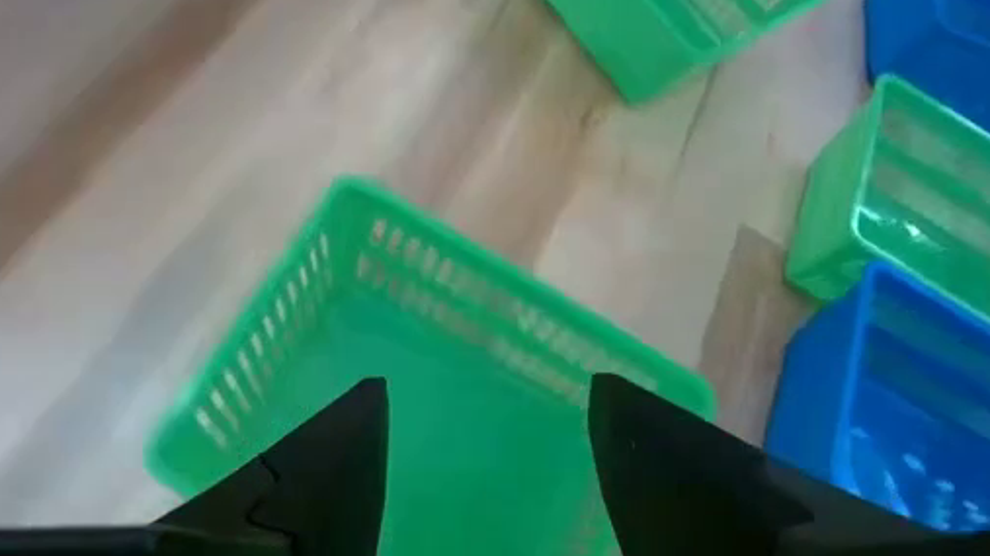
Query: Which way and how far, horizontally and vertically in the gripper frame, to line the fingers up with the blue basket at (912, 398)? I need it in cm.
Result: 23 right and 10 down
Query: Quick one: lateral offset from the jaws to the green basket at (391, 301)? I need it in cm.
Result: 3 left
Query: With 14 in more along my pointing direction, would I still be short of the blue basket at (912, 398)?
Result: no
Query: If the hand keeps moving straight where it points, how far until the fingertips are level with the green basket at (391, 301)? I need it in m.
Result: 0.14
